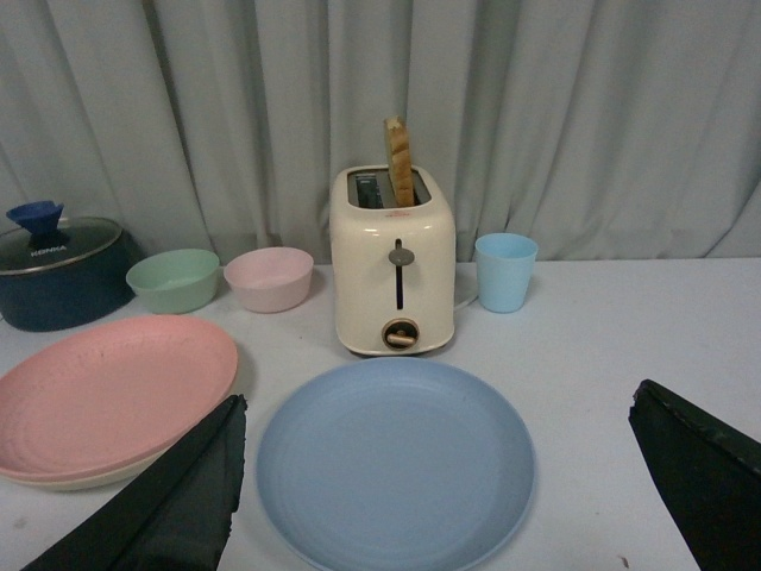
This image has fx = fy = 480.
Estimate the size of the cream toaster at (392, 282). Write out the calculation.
Real size ≈ 18.3 cm
Edge pixels: (392, 189), (392, 353)
Size in pixels = 353 − 189 = 164 px
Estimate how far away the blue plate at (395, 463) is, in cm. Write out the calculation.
Real size ≈ 21.9 cm
Edge pixels: (257, 463), (533, 463)
Size in pixels = 533 − 257 = 276 px
Depth = focal length × real size / size in pixels = 480 × 21.9 / 276 = 38.1 cm
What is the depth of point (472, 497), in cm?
36.2
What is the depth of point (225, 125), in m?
0.600
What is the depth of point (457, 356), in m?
0.527
